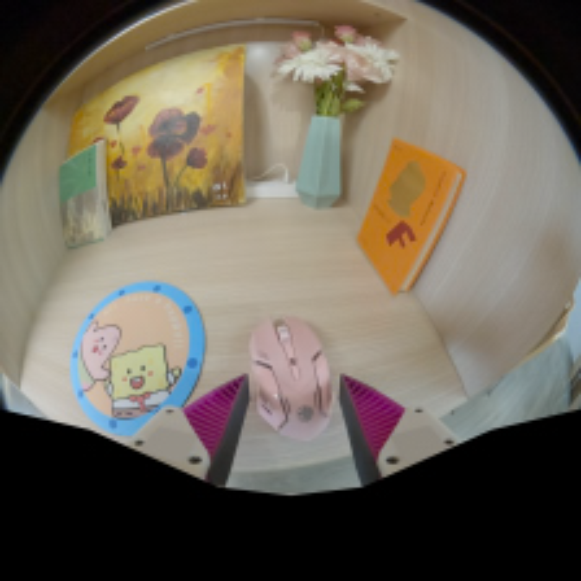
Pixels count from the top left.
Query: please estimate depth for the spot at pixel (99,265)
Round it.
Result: 0.31 m or so.
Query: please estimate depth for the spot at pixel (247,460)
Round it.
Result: 0.15 m or so.
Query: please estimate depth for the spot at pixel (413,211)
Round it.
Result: 0.23 m or so.
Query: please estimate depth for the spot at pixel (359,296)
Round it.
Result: 0.29 m or so.
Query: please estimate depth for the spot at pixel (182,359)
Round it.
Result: 0.21 m or so.
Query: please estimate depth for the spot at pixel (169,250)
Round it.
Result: 0.34 m or so.
